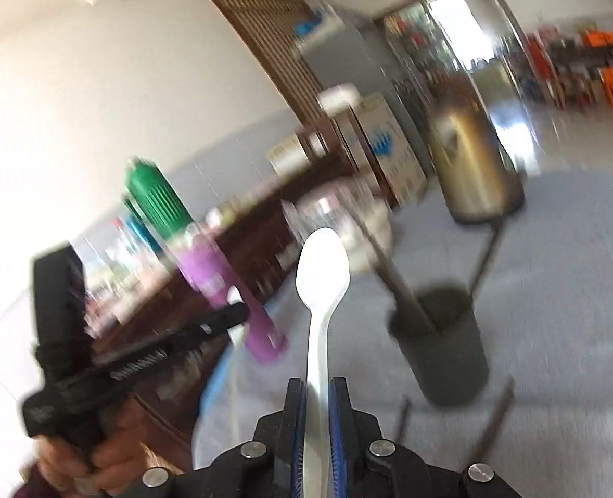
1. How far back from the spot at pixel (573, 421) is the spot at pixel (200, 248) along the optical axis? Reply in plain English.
28.9 cm behind.
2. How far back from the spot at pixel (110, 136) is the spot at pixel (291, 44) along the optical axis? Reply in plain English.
130.9 cm behind.
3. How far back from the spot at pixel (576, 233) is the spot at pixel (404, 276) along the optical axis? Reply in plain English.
16.7 cm behind.
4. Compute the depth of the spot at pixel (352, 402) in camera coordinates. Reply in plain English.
Roughly 33.9 cm.
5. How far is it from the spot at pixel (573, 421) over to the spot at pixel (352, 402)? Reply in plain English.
I'd say 24.7 cm.
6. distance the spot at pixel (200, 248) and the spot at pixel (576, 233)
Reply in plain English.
Looks like 55.8 cm.
